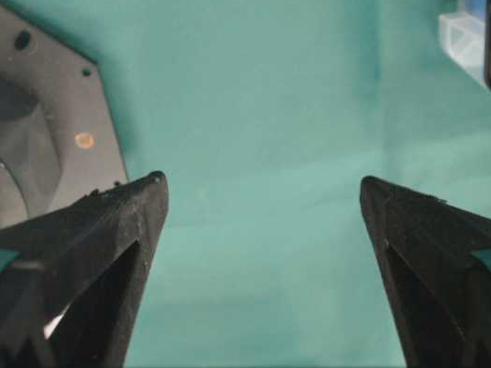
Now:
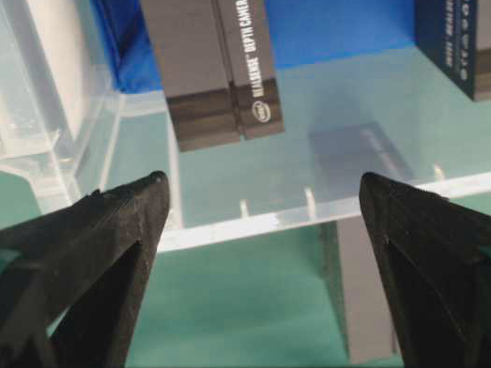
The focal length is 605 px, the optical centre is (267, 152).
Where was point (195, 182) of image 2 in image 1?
out of view
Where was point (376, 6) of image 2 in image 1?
out of view
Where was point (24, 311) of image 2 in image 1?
on the gripper
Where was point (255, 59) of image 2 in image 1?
out of view
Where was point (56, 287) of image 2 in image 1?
on the gripper
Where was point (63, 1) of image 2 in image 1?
out of view
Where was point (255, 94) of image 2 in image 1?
out of view
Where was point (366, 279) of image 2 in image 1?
out of view
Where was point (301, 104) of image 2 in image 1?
out of view
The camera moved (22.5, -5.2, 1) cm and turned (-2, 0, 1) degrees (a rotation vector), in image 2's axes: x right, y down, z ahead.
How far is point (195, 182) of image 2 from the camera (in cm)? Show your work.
Same point in image 1: out of view, so can't triangulate
Depth by eye: about 30.0 cm
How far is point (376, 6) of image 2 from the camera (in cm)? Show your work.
Same point in image 1: out of view, so can't triangulate
Depth by eye: about 37.4 cm
